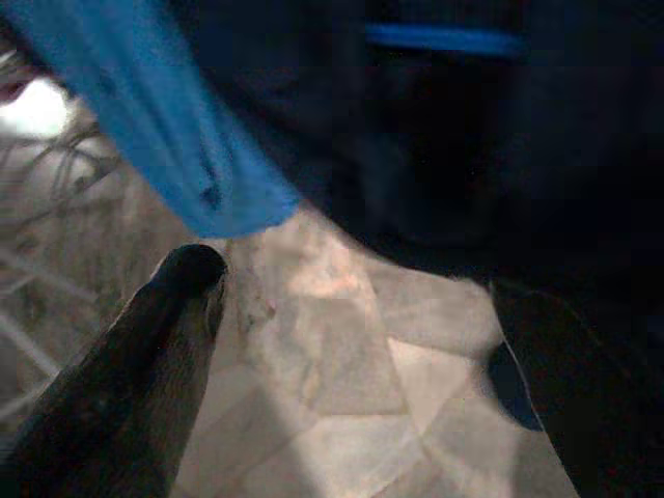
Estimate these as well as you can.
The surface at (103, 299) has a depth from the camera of 107.0 centimeters.
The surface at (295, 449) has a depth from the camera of 77.8 centimeters.
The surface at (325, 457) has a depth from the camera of 75.7 centimeters.
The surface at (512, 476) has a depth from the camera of 68.0 centimeters.
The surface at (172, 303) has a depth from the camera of 7.3 centimeters.
